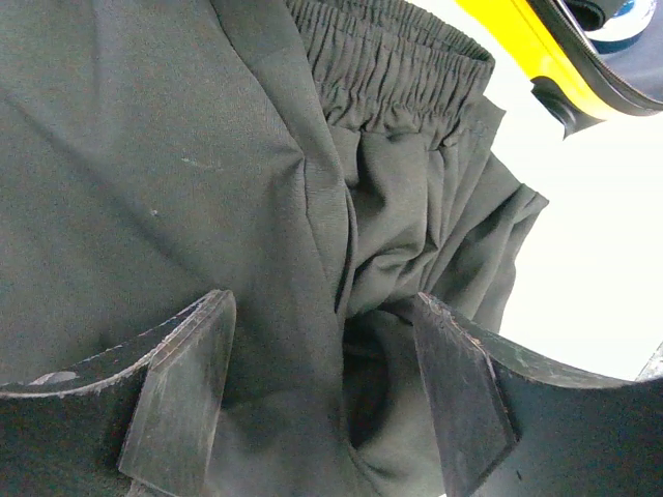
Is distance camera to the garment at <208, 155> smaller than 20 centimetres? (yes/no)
yes
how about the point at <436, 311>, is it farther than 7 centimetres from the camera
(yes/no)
yes
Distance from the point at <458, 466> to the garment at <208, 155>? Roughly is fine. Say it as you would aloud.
twelve centimetres
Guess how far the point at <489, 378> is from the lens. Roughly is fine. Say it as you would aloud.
eight centimetres
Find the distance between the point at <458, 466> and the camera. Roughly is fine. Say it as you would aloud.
ten centimetres
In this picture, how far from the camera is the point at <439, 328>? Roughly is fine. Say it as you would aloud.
eleven centimetres
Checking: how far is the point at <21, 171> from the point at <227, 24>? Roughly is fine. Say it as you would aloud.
eight centimetres
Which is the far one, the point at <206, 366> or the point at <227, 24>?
the point at <227, 24>
